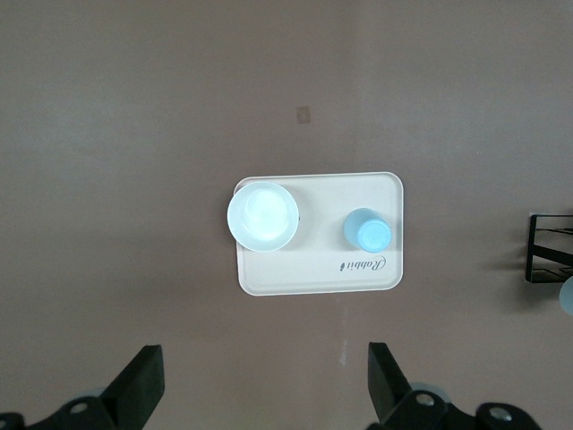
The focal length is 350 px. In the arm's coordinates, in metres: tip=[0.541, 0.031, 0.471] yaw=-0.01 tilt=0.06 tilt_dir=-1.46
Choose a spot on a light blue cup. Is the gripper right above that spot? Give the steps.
Light blue cup: pixel (367, 232)
Spot straight below the gripper: (281, 217)
Gap right in the picture ~ 0.137 m
Gap up in the picture ~ -0.020 m
Picture right, in the arm's axes = (cos(yaw), sin(yaw)) = (cos(-0.01), sin(-0.01)) = (1.000, -0.010)
Picture up, in the arm's axes = (-sin(yaw), cos(yaw)) = (0.010, 1.000)
Move = gap right * picture right + gap up * picture up = 0.137 * (1.000, -0.010) + (-0.020) * (0.010, 1.000) = (0.137, -0.021) m
Goal = tip + move = (0.541, 0.031) + (0.137, -0.021) = (0.678, 0.010) m
Distance to move = sqrt(0.137**2 + (-0.021)**2) = 0.139 m
Lined up (within 0.02 m)? 0.139 >= 0.02, so no
